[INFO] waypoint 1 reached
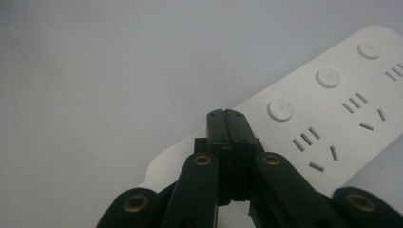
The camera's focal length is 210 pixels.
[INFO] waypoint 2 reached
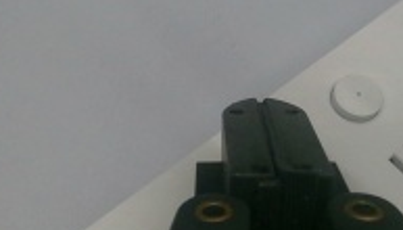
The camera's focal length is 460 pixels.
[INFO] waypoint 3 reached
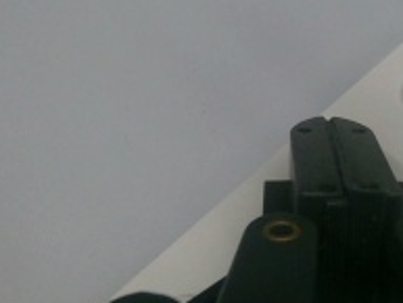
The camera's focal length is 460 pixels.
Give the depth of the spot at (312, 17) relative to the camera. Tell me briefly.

The depth is 166 mm.

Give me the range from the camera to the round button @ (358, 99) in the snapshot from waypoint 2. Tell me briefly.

Its depth is about 126 mm.

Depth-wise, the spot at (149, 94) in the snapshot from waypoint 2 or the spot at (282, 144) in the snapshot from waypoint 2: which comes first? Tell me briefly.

That's the spot at (282, 144) in the snapshot from waypoint 2.

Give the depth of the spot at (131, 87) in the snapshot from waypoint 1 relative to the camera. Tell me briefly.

165 mm.

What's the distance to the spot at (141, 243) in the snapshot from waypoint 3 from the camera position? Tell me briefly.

It's 141 mm away.

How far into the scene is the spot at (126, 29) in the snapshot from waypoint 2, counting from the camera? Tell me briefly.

That's 179 mm.

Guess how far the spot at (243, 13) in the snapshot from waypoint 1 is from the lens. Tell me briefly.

About 203 mm from the camera.

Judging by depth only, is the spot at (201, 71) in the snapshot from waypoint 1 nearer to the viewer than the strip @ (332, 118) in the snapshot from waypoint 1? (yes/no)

no

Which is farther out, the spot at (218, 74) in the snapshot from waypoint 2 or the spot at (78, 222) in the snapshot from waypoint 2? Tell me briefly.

The spot at (218, 74) in the snapshot from waypoint 2, I'd say.

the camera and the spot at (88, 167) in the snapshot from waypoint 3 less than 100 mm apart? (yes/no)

no

